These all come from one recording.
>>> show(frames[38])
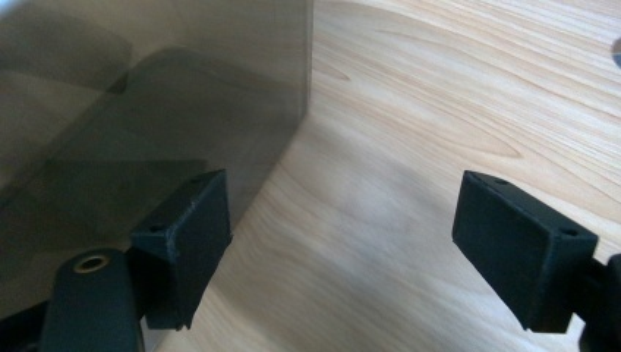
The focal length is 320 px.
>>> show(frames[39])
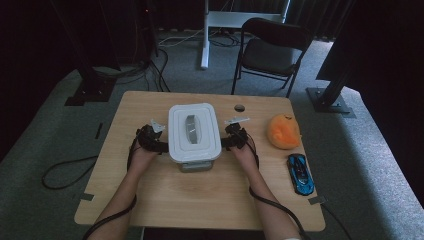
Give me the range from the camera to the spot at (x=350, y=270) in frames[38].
about 0.134 meters
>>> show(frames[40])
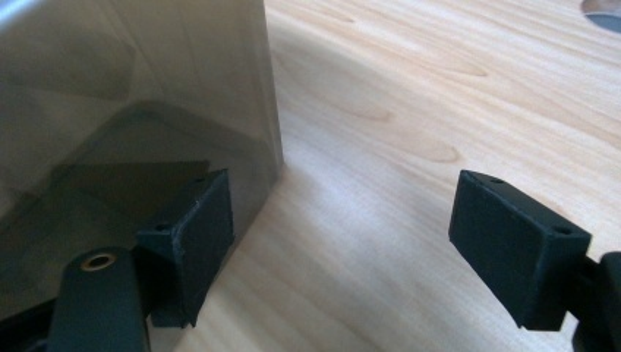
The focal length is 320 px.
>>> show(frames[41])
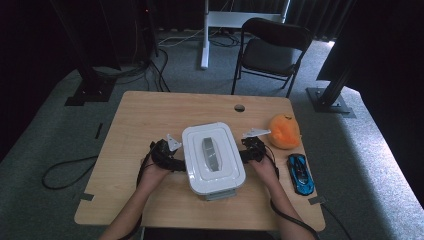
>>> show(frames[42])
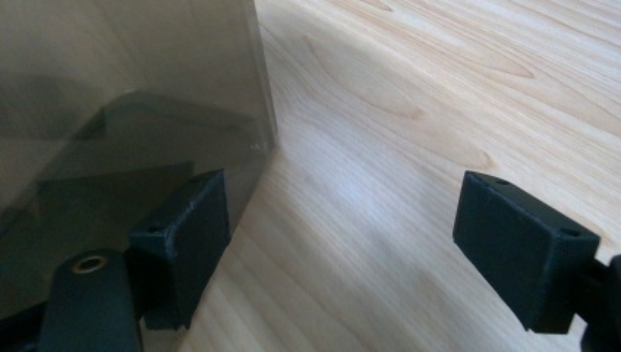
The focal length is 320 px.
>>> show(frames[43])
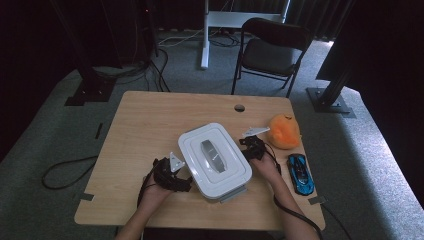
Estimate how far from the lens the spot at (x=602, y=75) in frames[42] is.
about 0.165 meters
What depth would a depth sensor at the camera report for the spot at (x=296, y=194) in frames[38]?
about 0.154 meters
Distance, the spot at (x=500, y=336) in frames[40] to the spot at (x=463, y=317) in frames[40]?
about 0.013 meters
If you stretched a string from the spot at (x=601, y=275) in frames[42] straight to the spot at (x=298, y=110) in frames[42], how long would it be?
about 0.144 meters
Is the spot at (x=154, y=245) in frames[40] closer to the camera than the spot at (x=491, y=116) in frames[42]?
yes
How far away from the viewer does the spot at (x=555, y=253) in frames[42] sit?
about 0.065 meters
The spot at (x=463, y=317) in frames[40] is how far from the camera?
about 0.122 meters
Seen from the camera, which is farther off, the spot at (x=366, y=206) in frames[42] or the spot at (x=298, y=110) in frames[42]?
the spot at (x=298, y=110) in frames[42]
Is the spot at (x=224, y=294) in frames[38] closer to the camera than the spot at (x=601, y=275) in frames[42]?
no
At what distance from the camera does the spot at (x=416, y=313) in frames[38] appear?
about 0.125 meters
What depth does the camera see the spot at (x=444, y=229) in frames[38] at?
about 0.140 meters
